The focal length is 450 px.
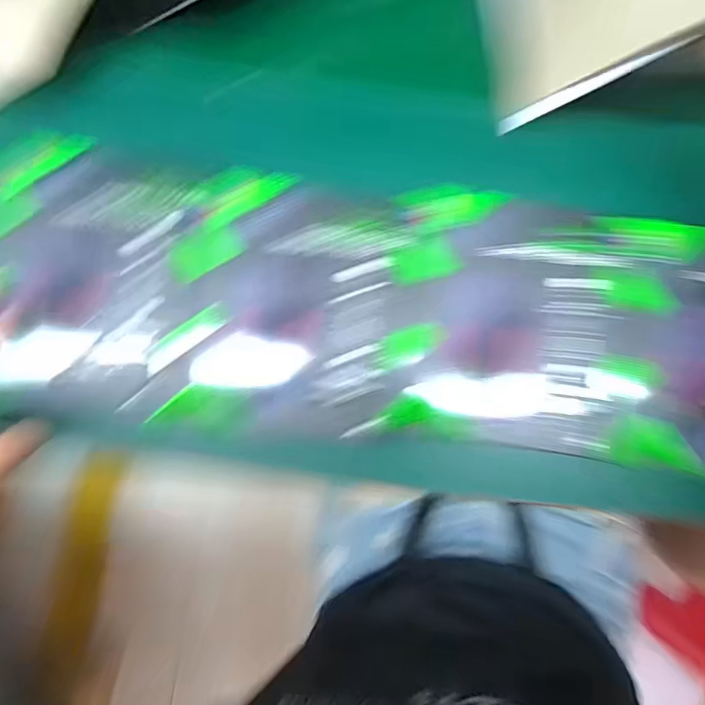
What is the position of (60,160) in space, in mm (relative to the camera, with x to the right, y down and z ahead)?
(-223, -150, 359)

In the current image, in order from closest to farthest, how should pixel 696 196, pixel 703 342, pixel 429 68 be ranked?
pixel 703 342
pixel 696 196
pixel 429 68

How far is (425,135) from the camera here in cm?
52.3

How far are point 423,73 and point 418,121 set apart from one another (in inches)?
2.05

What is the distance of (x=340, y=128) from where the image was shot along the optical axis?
19.88 inches

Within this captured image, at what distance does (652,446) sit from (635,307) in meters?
0.099

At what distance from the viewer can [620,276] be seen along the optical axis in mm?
317

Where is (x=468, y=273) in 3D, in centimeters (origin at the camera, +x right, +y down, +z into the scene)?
(8.8, -6.0, 32.8)

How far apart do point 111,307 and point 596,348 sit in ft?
1.167

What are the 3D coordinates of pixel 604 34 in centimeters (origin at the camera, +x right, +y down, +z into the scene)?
(26.9, -34.0, 42.8)

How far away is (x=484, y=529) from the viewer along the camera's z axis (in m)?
0.514

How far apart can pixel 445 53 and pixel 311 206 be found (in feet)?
0.765

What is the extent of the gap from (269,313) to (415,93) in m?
0.349

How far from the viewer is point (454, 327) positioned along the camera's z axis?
1.070ft

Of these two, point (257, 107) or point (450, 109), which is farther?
point (450, 109)

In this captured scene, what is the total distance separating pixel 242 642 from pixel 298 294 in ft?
3.328

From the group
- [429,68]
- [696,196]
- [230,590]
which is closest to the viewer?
[696,196]

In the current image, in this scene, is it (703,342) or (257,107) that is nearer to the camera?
(703,342)

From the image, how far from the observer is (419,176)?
544 mm

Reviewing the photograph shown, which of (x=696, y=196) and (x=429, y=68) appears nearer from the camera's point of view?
(x=696, y=196)

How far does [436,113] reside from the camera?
0.512 metres

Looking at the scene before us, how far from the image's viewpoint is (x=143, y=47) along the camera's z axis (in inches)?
14.82

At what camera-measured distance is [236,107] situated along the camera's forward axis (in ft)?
1.447
